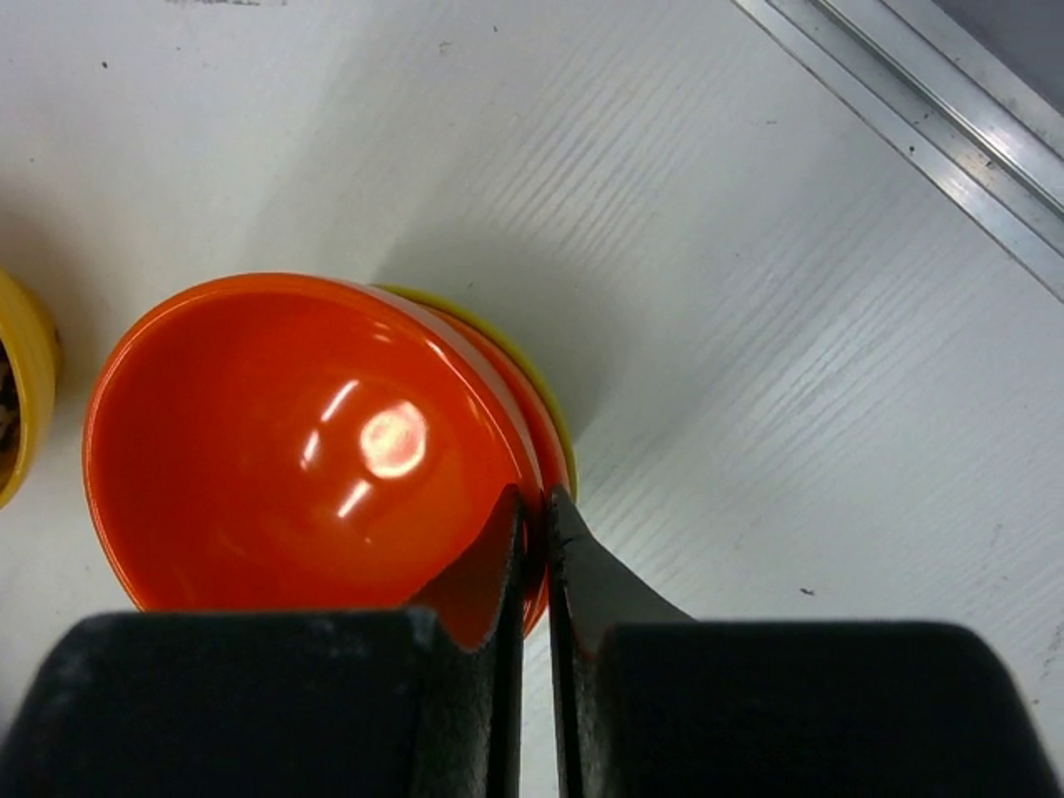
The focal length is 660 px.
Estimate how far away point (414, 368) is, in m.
0.183
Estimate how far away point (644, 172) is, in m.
0.202
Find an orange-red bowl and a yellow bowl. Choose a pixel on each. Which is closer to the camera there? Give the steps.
Orange-red bowl: pixel (305, 441), depth ≈ 19.0 cm
Yellow bowl: pixel (27, 331), depth ≈ 22.0 cm
Depths: 19.0 < 22.0
Closer to the camera: orange-red bowl
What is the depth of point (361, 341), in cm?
17.9
